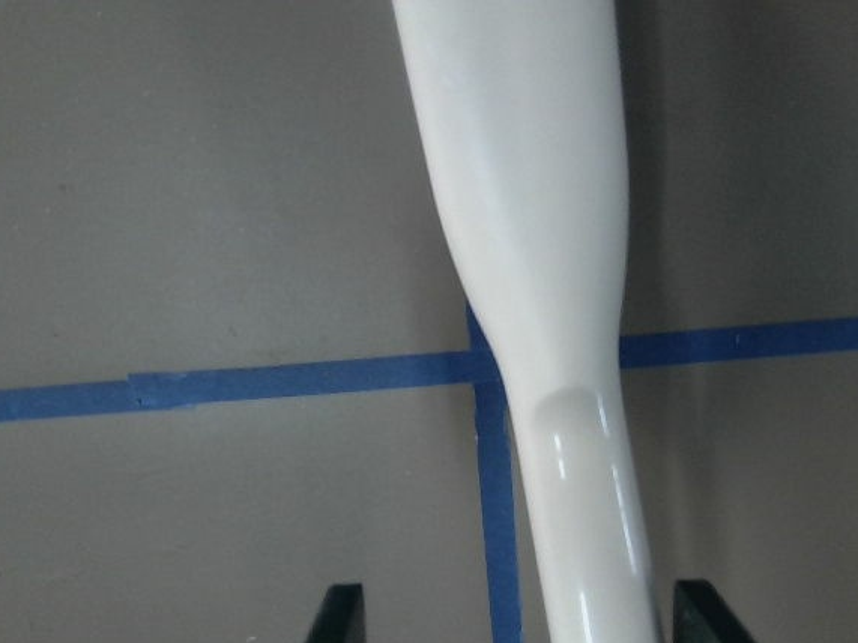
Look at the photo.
Q: My fingers need to get to the brush located at (576, 498). Left or right, up or down, forward or back, by how much each? Report lengths in centimeters. A rough figure will do.
A: right by 1 centimetre / up by 3 centimetres / back by 2 centimetres
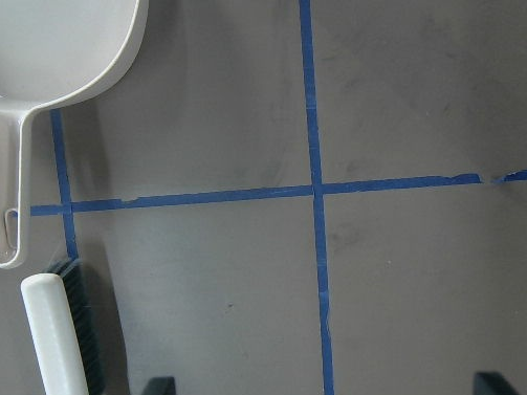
Q: My fingers need to get to the white dustpan located at (43, 21). Left or right, up or down, forward or back, by how much each? Report lengths in centimeters. A rough figure will do.
A: left by 24 centimetres / up by 21 centimetres / forward by 31 centimetres
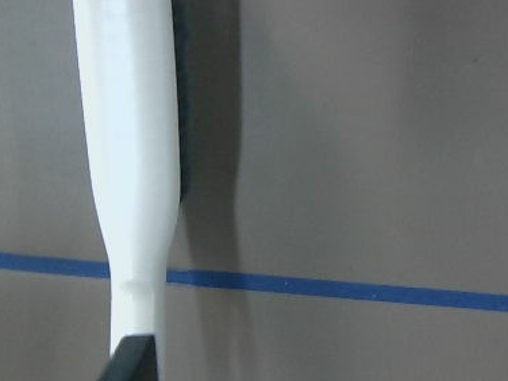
Q: My fingers need to get to the brush located at (129, 93). Left or right, up or down, forward or back, by how much each? Report lengths in centimeters. A rough figure will do.
A: left by 8 centimetres / up by 6 centimetres / forward by 10 centimetres
